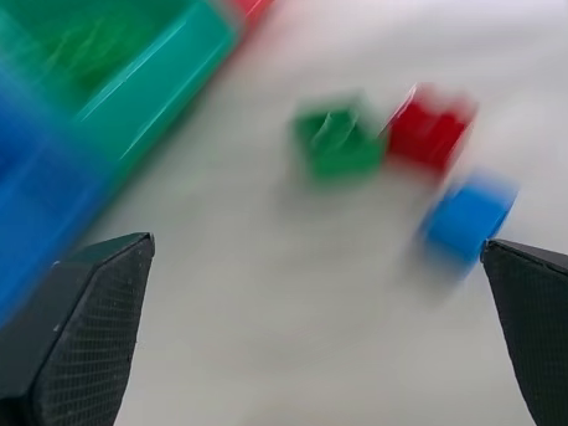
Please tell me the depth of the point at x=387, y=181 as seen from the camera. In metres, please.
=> Close to 0.211 m.
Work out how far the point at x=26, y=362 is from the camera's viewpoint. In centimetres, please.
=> I'd estimate 5.8 cm.
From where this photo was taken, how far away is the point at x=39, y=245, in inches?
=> I'd say 6.6 in.
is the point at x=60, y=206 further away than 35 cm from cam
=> No
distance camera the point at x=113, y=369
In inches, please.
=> The depth is 3.0 in.
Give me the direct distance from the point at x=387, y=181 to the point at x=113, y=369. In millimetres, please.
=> 157 mm
